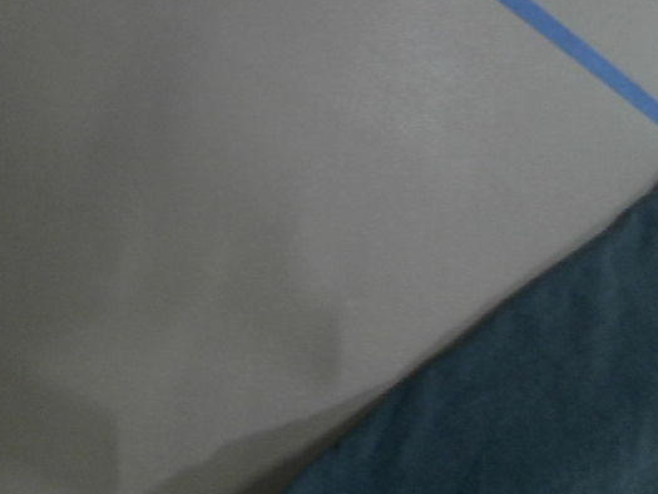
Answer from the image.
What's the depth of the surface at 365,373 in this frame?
20.1 cm
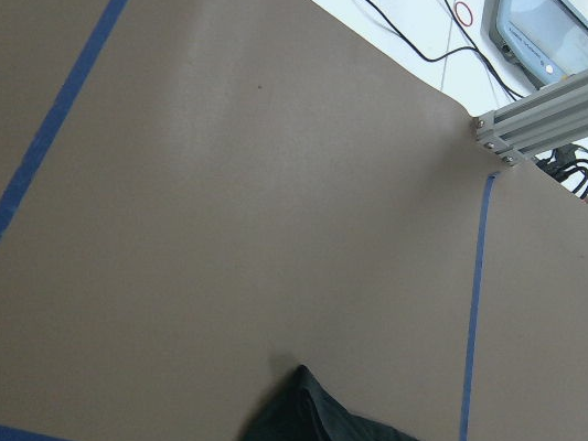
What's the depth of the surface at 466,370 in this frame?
47.1 cm
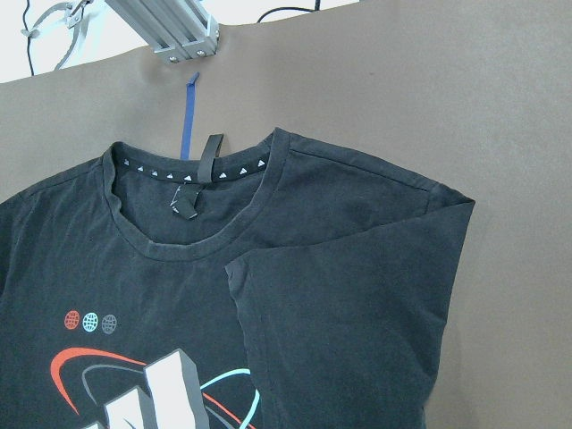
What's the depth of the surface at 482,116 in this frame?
32.6 cm
